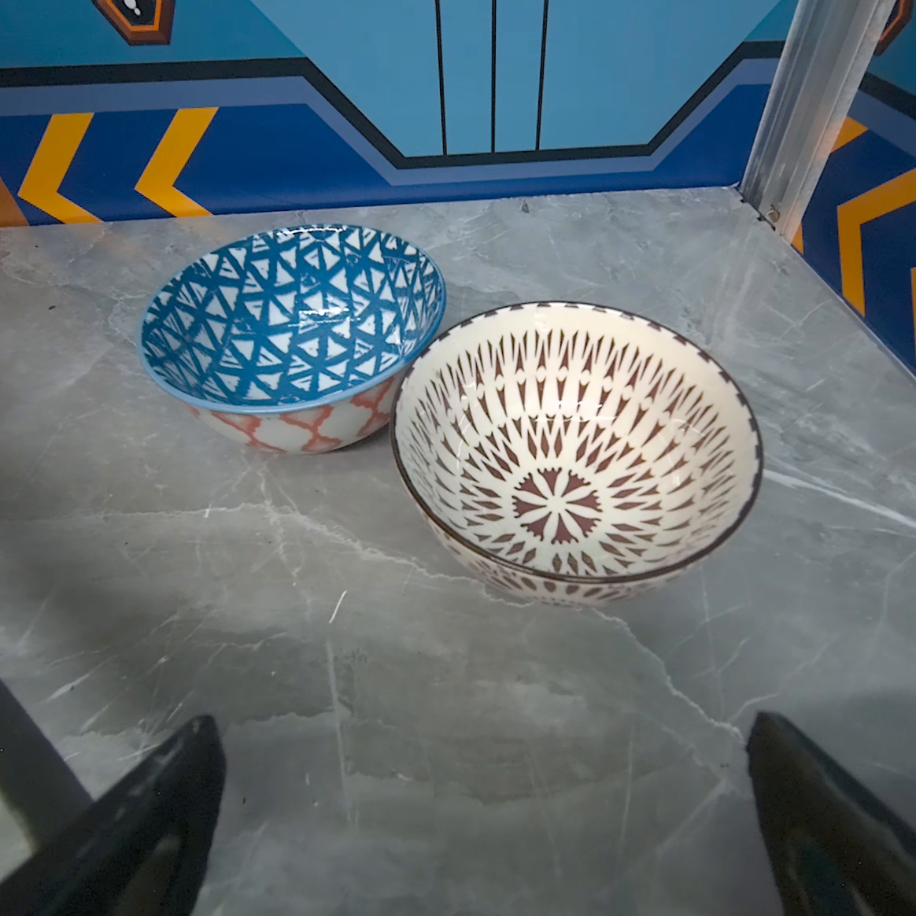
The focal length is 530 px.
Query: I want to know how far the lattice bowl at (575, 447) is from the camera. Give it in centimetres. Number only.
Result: 21.5
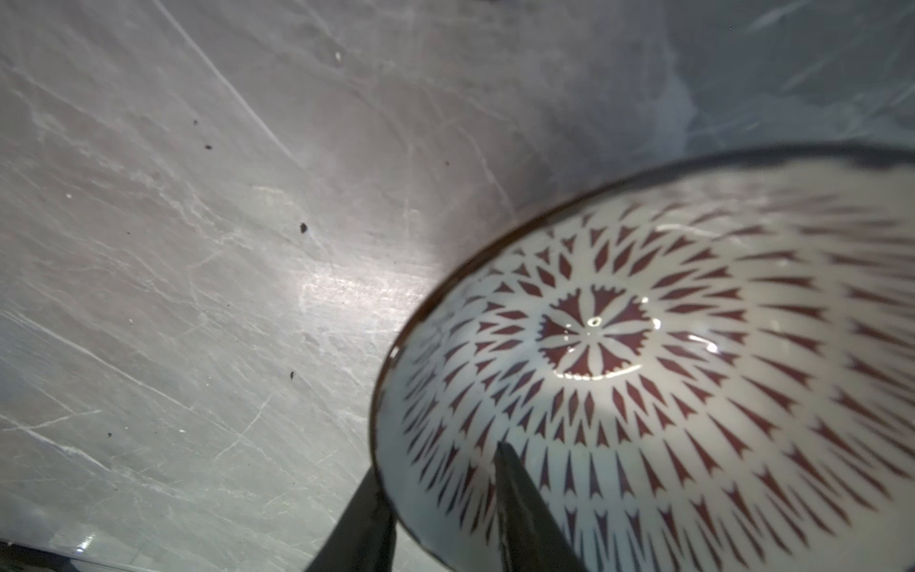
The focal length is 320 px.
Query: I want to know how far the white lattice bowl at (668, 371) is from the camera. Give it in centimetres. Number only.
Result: 10.0
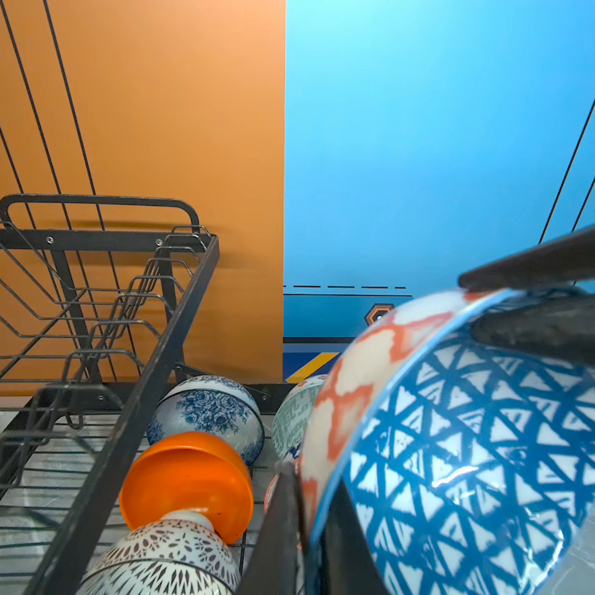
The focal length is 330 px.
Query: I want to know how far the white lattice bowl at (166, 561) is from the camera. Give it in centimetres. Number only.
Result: 20.7
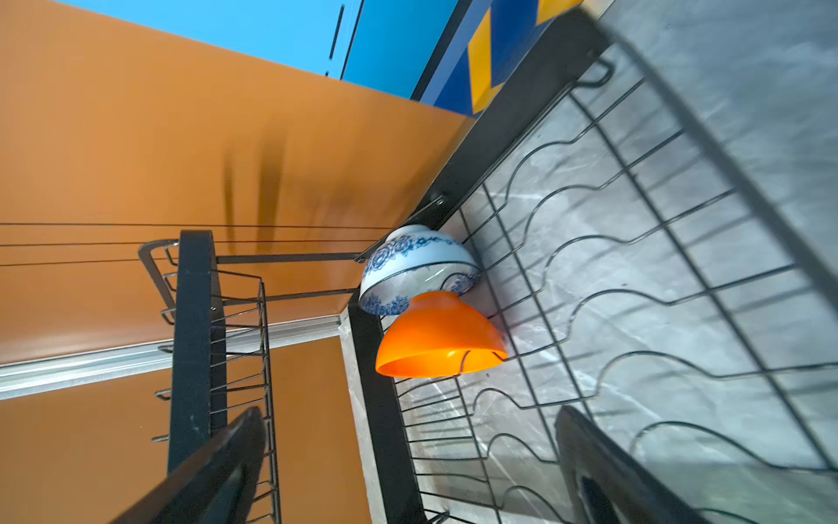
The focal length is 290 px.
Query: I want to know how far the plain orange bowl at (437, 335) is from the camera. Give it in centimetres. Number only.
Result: 21.6
